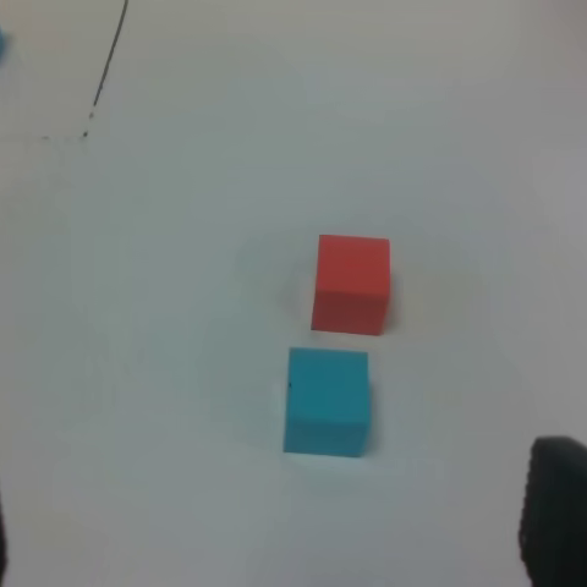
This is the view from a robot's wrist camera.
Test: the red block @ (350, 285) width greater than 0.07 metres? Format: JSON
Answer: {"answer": false}
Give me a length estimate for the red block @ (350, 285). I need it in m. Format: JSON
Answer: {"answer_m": 0.054}
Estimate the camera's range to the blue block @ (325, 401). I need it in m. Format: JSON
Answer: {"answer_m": 0.349}
